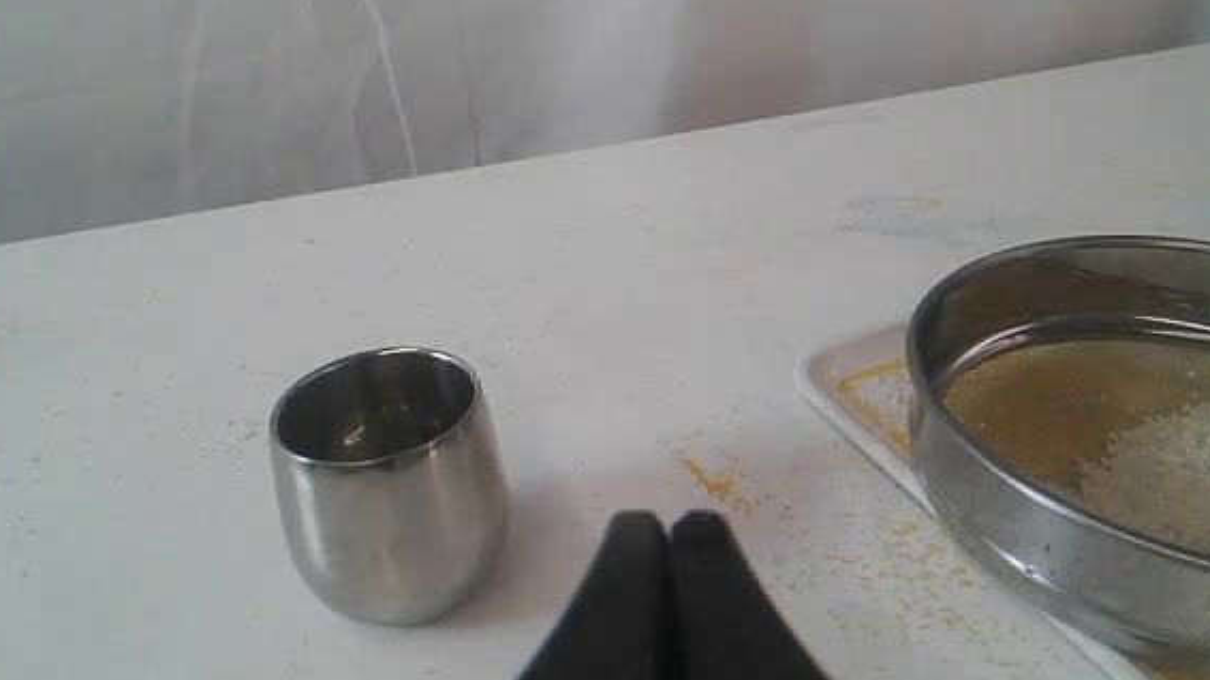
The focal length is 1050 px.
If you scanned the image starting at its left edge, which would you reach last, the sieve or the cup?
the sieve
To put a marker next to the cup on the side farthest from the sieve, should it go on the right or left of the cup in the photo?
left
